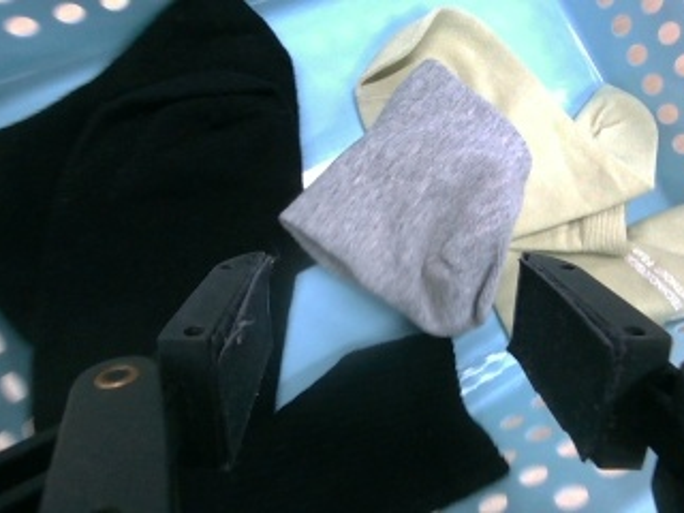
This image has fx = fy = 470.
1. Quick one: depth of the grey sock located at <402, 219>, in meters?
0.162m
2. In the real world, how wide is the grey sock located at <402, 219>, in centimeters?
7.7cm
